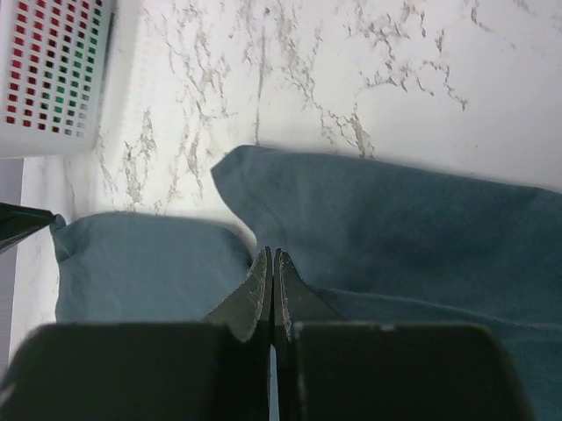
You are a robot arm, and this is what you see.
- Euclidean distance the spot at pixel (394, 231) to the spot at pixel (406, 72) (cm): 8.0
- the spot at pixel (458, 193) distance from the spot at pixel (390, 187) (cm): 3.0
- the spot at pixel (556, 258) / the spot at pixel (424, 217) distance (cm): 4.9
- less depth (the spot at pixel (406, 72) vs the spot at pixel (458, 193)): spot at pixel (458, 193)
- depth of the spot at pixel (390, 187) (cm): 16.5
- camera-nearest of the spot at pixel (424, 217) and the spot at pixel (152, 303): spot at pixel (424, 217)
- the spot at pixel (394, 231) vs the spot at pixel (556, 258) farther: spot at pixel (394, 231)
